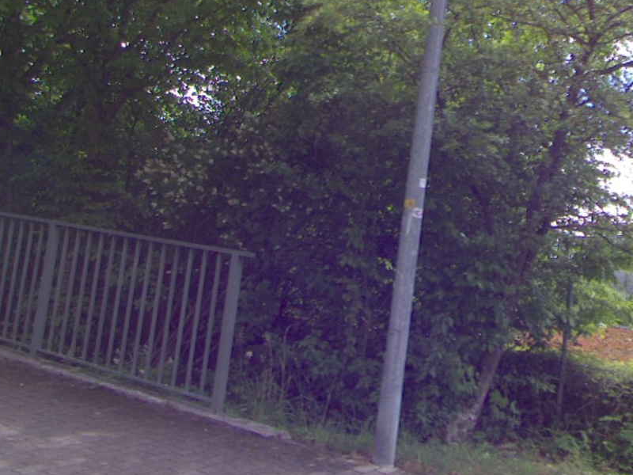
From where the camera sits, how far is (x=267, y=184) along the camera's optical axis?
687 centimetres

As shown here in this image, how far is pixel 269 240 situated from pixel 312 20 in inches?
89.2

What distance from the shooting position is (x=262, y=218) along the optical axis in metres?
7.06

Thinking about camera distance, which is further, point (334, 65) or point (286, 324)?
point (286, 324)

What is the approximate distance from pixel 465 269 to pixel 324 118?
1.87 meters

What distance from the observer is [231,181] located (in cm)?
725

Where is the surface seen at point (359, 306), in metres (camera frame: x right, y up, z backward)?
(0.35, -0.52, -6.13)

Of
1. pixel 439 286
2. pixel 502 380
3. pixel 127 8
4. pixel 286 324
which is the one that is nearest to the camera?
pixel 439 286

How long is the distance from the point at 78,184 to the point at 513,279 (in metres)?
4.80

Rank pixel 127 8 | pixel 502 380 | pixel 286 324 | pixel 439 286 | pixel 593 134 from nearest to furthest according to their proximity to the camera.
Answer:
pixel 593 134 < pixel 439 286 < pixel 502 380 < pixel 127 8 < pixel 286 324

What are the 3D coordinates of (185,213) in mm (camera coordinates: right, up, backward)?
(-1171, 210, -7500)

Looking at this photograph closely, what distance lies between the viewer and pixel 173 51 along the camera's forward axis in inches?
318

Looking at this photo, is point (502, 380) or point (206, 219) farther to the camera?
point (206, 219)

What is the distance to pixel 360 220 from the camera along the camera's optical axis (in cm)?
618

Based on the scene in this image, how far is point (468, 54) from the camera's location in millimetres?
6110

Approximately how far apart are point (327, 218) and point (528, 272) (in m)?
1.75

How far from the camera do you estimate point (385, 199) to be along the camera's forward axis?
7.53 meters

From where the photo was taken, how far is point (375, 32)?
198 inches

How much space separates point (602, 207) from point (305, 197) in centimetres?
250

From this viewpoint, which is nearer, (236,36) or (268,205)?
(268,205)

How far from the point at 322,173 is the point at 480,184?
151 cm

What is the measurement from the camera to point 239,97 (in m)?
9.72

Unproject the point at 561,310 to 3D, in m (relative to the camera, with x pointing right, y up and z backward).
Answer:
(2.40, -0.69, -7.38)
